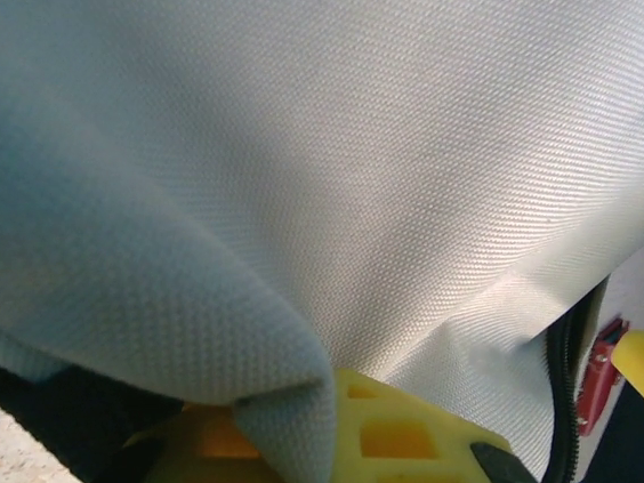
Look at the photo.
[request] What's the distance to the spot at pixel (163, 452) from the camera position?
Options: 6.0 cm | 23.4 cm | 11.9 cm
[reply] 6.0 cm
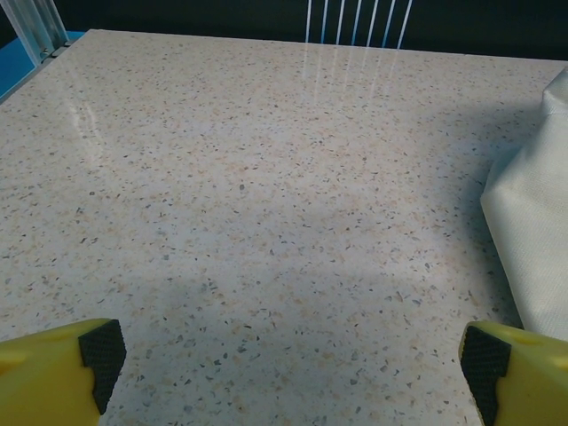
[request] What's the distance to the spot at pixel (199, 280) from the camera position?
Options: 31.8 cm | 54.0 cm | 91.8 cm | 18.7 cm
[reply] 18.7 cm
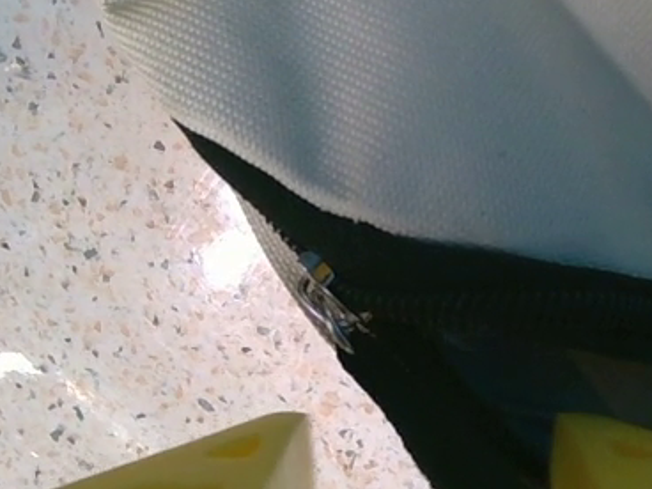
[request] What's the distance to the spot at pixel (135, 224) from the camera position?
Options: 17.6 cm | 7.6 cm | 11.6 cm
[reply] 17.6 cm
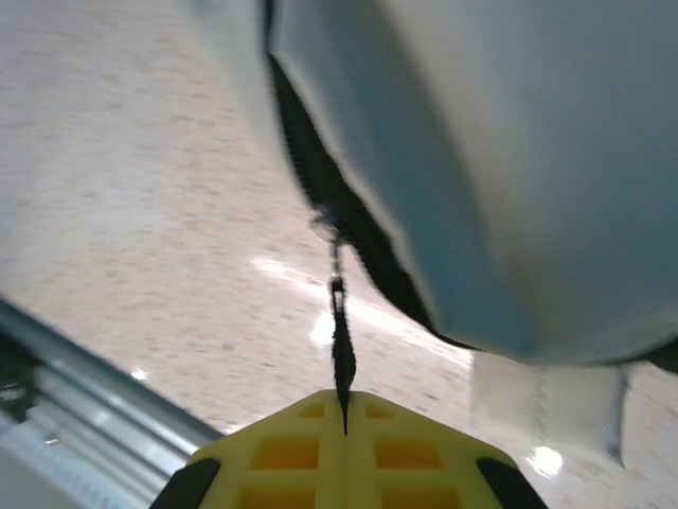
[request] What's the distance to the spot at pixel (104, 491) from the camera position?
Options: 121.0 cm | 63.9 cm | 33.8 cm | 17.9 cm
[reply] 33.8 cm
